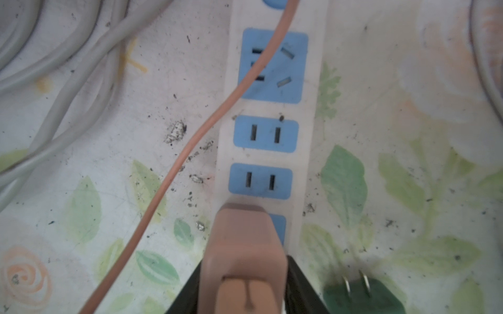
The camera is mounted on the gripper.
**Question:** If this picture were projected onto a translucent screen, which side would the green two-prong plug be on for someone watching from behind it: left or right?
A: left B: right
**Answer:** A

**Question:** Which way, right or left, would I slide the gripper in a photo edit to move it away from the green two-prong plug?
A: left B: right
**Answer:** A

